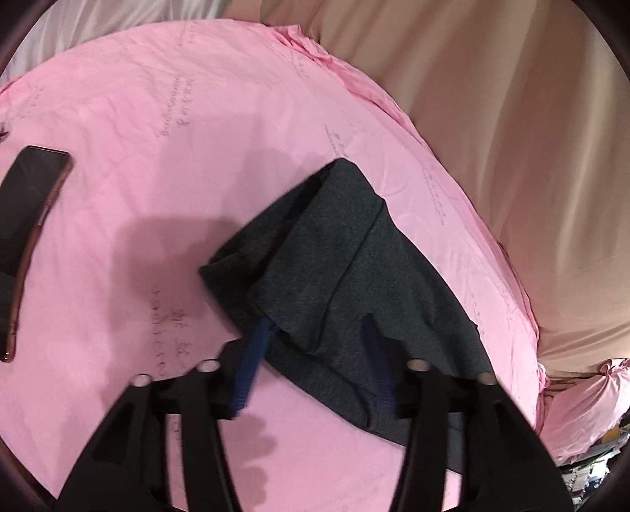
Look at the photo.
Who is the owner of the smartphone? The photo cannot show that.
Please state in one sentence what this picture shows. A two-fingered gripper is positioned over a dark, folded piece of fabric lying on a pink covering, with a smartphone at the left edge.
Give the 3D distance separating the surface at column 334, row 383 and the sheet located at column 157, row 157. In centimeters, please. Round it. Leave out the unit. 22
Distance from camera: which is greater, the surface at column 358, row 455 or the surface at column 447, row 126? surface at column 447, row 126
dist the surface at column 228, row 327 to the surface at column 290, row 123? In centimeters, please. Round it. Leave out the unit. 23
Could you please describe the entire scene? A dark grey piece of fabric, loosely folded, lies on a wrinkled pink covering with faint printed text, and the two fingers of a gripper extend toward it from the bottom of the view. A dark smartphone rests at the left edge. Beige fabric hangs in folds at the upper right, and some bunched pink material is visible at the lower right.
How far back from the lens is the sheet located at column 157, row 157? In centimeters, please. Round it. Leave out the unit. 15
